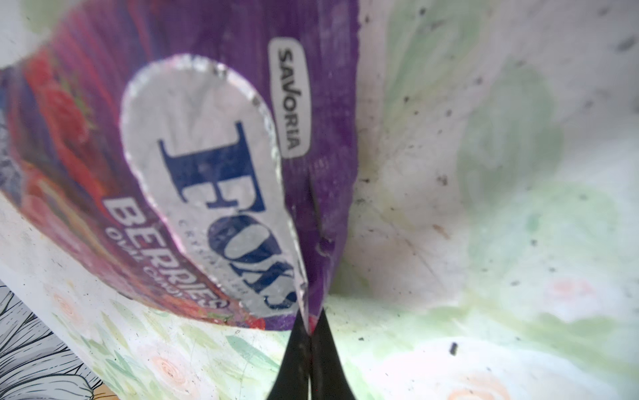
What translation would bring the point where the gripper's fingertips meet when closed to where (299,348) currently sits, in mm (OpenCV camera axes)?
(-3, -5, -24)

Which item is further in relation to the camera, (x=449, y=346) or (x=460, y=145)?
(x=449, y=346)

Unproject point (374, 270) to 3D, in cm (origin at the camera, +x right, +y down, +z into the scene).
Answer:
(2.5, 2.9, 8.9)

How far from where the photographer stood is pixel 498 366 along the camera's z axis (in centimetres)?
8.5

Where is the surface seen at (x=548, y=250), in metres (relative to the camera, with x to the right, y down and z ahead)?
(0.068, 0.015, 0.064)

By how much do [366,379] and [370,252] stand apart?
0.255 feet

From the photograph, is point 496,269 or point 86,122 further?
point 496,269

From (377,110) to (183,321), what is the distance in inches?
7.76

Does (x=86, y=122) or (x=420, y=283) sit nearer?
(x=86, y=122)

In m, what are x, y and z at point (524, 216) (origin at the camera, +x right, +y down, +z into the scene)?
(0.060, 0.006, 0.063)

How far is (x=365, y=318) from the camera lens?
0.101 m

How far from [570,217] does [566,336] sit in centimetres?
4.1

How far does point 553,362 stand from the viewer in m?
0.077

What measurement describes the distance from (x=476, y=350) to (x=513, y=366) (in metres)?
0.012

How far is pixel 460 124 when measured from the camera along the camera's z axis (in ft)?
0.197

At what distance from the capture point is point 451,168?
0.065 metres

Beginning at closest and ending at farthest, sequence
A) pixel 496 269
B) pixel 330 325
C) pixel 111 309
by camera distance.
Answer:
pixel 496 269
pixel 330 325
pixel 111 309

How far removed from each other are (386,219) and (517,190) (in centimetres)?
3.6

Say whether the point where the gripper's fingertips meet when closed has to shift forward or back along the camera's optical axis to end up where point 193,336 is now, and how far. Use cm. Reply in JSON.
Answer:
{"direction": "forward", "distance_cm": 8.3}

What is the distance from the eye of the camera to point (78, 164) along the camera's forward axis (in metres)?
0.055

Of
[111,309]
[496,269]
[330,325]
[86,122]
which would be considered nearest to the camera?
[86,122]

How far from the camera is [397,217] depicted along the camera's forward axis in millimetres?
77

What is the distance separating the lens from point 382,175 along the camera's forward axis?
0.073m

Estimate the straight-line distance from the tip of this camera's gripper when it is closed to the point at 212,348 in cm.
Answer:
12.6

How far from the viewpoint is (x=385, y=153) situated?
70 mm

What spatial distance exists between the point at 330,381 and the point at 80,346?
49.6cm

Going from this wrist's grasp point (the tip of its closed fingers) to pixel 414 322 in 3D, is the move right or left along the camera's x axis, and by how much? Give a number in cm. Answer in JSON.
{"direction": "right", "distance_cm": 4.3}
